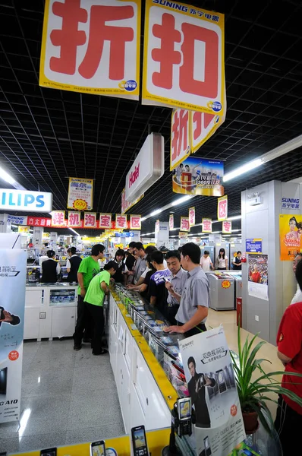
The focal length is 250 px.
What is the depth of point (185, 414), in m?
0.864
